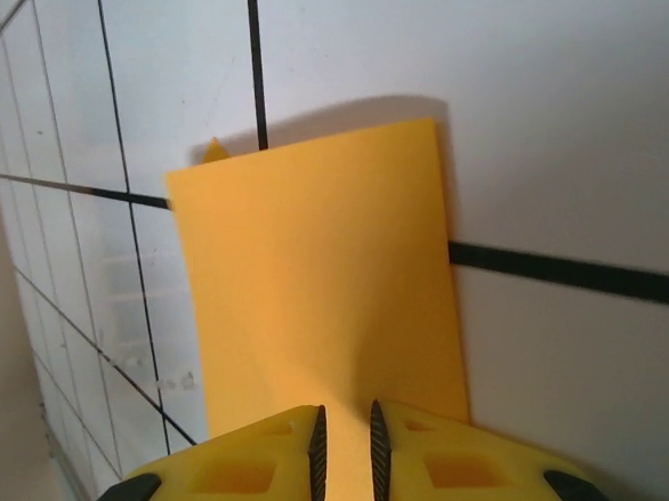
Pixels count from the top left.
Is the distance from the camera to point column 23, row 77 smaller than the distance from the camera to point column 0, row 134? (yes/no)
yes
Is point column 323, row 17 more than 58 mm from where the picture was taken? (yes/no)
yes
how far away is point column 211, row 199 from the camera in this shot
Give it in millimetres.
121 mm
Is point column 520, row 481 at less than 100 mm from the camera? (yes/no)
yes
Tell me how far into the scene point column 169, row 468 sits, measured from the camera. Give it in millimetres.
65 mm
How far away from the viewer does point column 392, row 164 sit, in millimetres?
79 mm
